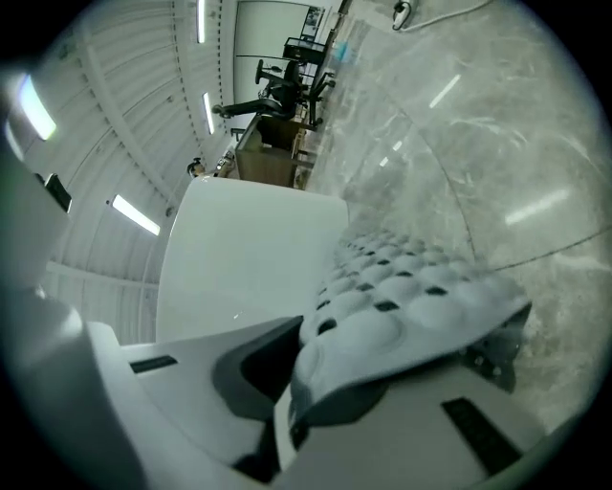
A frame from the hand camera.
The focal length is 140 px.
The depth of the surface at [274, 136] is 1647 mm.
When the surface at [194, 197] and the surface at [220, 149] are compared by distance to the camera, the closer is the surface at [194, 197].
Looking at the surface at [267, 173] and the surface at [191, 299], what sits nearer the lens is the surface at [191, 299].
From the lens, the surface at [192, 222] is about 359 mm away.
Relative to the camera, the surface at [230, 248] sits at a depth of 370 mm.
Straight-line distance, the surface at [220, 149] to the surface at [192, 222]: 5844 mm.
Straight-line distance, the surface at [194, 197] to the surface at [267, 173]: 1143 mm.
